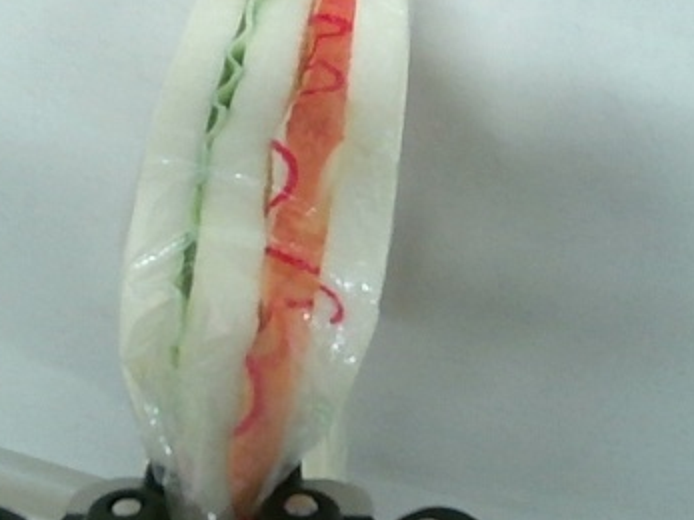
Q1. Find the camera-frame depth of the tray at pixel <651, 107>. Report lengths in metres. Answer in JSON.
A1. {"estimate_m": 0.220}

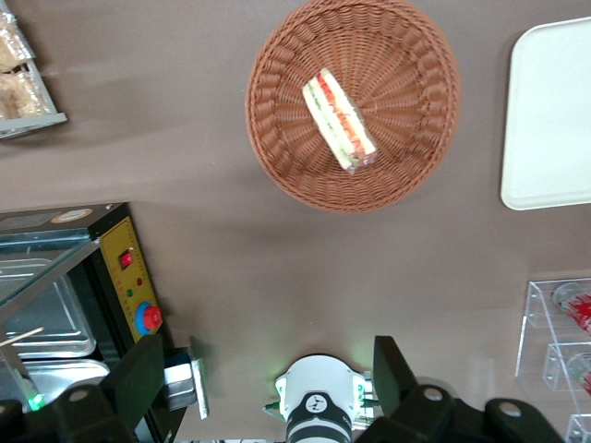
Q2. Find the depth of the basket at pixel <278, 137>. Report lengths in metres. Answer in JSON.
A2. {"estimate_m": 0.553}

